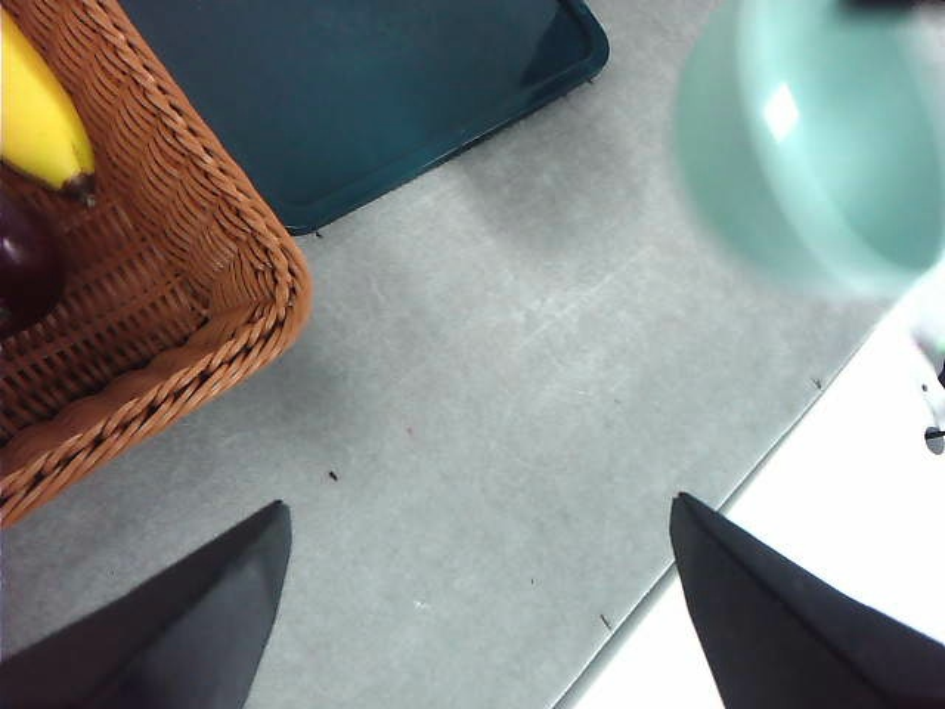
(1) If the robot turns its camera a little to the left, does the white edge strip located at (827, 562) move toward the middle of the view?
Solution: no
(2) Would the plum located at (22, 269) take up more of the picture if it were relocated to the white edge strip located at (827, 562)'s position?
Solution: no
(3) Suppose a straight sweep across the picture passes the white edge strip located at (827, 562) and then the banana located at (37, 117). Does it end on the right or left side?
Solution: left
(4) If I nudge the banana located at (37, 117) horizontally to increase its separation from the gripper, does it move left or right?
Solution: left
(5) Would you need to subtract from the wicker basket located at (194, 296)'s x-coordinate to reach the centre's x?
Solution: no
